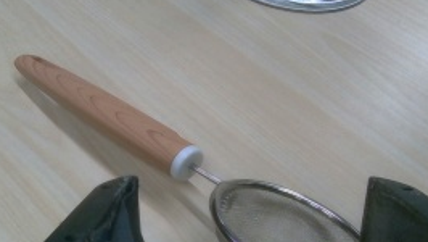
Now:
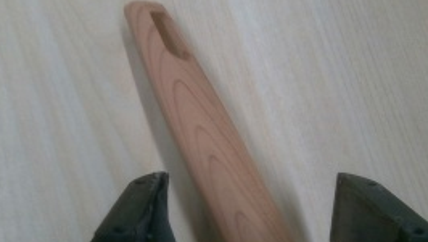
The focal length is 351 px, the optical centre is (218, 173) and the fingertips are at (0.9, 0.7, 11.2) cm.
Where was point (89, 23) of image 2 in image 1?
out of view
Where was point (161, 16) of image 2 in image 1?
[41, 61]
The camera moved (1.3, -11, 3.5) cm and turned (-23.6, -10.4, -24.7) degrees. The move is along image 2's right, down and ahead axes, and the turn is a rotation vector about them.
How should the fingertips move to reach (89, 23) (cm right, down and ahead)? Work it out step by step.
Same point in image 1: out of view, so can't triangulate
Depth by eye ≈ 13.4 cm
Right of the camera = (x - centre x) · depth / focal length = (89 - 218) · 13.4 / 351 = -4.9 cm
Down from the camera = (y - centre y) · depth / focal length = (23 - 173) · 13.4 / 351 = -5.7 cm
From the fingertips = (right, down, depth) - fingertips = (-4.9, -5.7, 13.4) - (0.9, 0.7, 11.2) = (-5.8, -6.4, 2.2) cm
Would closing now pinch that exact spot? no
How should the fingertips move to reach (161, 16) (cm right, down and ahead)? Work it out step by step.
Same point in image 1: (41, 61)
Lens distortion: small
Corrected for the turn = (41, 61) rotated by (23.6, 10.4, 24.7) degrees = (184, -189)
Parallax in y = -189 - 16 = -205 px
Pixels from centre = -189 - 173 = -362 px
Depth = (focal length · move down - pixels from centre · move ahead) / parallax = (351 · (-11) - (-362) · 3.5) / (-205) = (-3861 - (-1267)) / (-205) = -2594 / (-205) = 12.7 cm
Right of the camera = (x - centre x) · depth / focal length = (161 - 218) · 12.7 / 351 = -2.1 cm
Down from the camera = (y - centre y) · depth / focal length = (16 - 173) · 12.7 / 351 = -5.7 cm
From the fingertips = (right, down, depth) - fingertips = (-2.1, -5.7, 12.7) - (0.9, 0.7, 11.2) = (-3.0, -6.4, 1.5) cm
Would closing now pinch that exact spot? no
